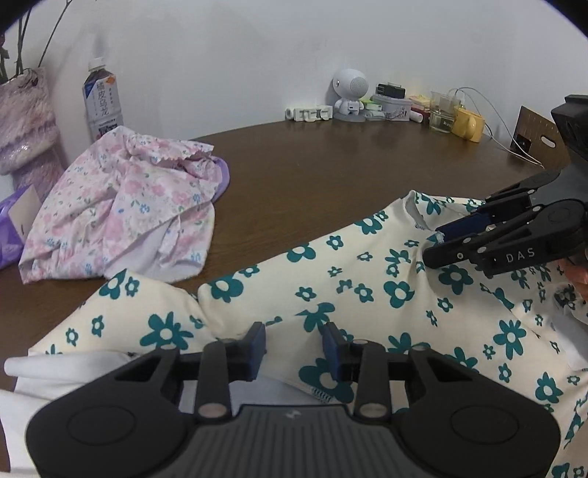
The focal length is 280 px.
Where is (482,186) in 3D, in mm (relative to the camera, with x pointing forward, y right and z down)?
(366, 313, -134)

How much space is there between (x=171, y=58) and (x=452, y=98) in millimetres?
695

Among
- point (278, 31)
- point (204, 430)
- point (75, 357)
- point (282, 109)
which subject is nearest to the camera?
point (204, 430)

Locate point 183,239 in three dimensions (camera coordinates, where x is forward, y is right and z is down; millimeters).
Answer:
(223, -96, -23)

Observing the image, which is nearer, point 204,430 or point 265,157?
point 204,430

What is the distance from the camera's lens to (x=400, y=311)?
0.588ft

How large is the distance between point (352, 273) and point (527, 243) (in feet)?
0.427

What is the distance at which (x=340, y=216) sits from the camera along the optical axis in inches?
10.89

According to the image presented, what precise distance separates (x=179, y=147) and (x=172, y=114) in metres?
0.217

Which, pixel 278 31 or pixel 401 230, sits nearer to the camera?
pixel 401 230

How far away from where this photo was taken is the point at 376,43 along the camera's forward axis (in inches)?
20.60

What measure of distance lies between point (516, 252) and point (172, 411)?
191mm

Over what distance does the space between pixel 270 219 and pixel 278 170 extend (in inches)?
4.64

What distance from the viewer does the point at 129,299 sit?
15.5 cm

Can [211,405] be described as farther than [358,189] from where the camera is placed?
No

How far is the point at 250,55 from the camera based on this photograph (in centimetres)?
43.1

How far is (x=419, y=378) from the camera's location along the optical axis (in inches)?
2.96

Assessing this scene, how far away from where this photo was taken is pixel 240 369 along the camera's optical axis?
98 mm

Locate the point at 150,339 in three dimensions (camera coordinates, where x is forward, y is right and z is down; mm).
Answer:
(147, -88, 45)

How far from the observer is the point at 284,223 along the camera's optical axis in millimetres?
266

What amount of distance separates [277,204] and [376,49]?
2.007 feet

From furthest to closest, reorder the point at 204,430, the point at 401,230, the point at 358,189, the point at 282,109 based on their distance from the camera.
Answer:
the point at 282,109, the point at 358,189, the point at 401,230, the point at 204,430

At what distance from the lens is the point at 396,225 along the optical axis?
0.245 meters
